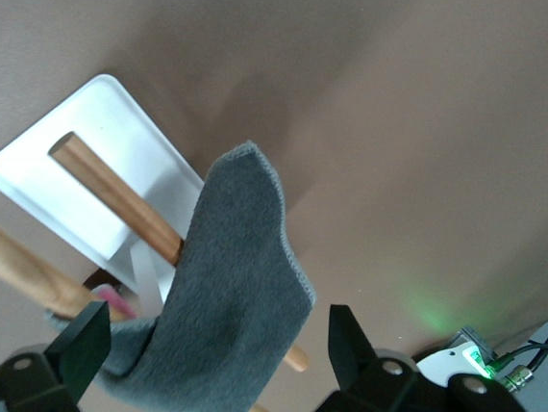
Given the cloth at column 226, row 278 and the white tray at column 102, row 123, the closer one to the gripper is the cloth.
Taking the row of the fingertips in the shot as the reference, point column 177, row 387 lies below it.
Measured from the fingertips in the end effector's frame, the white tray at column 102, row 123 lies 3.4 inches to the left, 3.8 inches up and 3.8 inches forward.
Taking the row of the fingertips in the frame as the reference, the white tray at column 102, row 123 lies above it.
